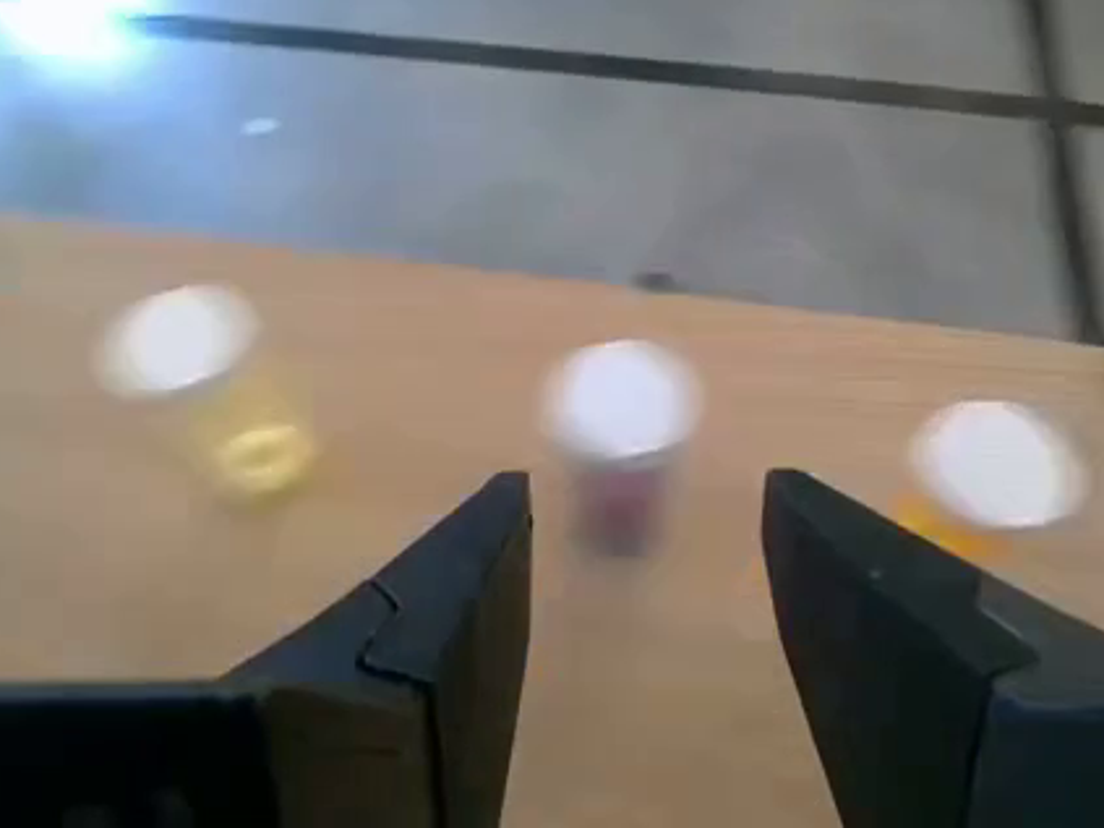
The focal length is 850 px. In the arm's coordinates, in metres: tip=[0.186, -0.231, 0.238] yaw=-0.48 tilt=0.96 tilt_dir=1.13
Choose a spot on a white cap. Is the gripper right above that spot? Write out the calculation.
White cap: at (1000, 474)
Where the gripper would land: (650, 690)
Gap right in the picture ≈ 0.065 m
Gap up in the picture ≈ 0.024 m
Picture right, in the arm's axes = (cos(yaw), sin(yaw)) = (cos(-0.48), sin(-0.48)) = (0.887, -0.462)
Picture up, in the arm's axes = (-sin(yaw), cos(yaw)) = (0.462, 0.887)
Move = gap right × picture right + gap up × picture up = 0.065 × (0.887, -0.462) + 0.024 × (0.462, 0.887) = (0.069, -0.009) m
New position = tip + move = (0.186, -0.231) + (0.069, -0.009) = (0.255, -0.240) m
Distance to move = √(0.069² + (-0.009)²) = 0.070 m
Lined up (within 0.02 m)? 0.070 ≥ 0.02, so no
